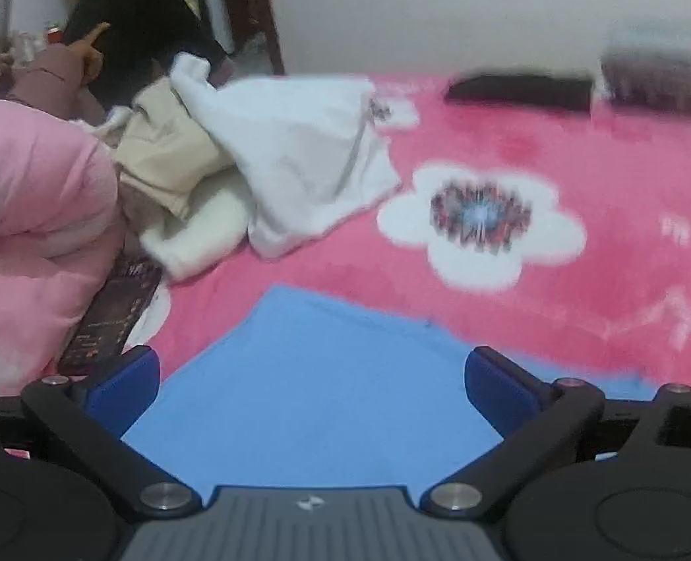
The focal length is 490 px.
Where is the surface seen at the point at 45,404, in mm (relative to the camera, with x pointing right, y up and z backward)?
(-53, -23, -75)

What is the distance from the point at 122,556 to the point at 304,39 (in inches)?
87.01

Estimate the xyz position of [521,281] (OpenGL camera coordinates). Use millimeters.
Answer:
(170, -3, -456)

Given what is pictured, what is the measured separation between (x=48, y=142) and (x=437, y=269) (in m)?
0.411

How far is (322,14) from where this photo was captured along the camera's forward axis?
6.092ft

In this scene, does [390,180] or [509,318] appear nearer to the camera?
[509,318]

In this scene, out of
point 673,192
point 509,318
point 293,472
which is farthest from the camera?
point 673,192

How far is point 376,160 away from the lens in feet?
2.137

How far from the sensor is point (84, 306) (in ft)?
1.606

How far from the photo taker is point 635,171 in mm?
586

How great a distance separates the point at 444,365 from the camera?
1.248 feet

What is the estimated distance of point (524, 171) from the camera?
63.8 cm

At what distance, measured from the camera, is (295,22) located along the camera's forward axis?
6.353 feet

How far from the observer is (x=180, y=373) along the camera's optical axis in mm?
414

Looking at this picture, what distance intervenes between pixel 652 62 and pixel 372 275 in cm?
63.3

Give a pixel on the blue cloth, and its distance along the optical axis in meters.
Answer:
[322, 390], 0.379 meters

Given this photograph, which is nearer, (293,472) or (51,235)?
(293,472)

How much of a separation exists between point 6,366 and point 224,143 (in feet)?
1.109
